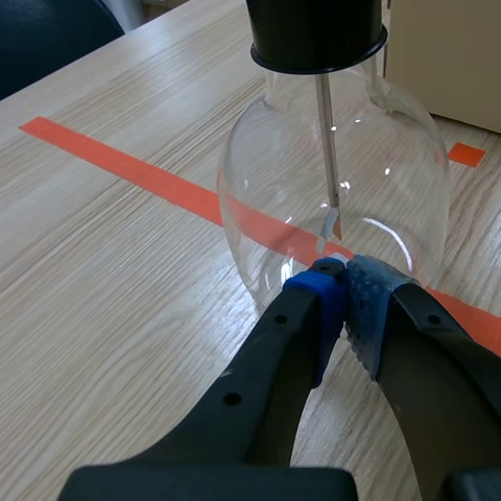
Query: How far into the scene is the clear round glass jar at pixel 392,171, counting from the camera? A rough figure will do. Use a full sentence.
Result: The clear round glass jar at pixel 392,171 sits 14 cm from the camera.
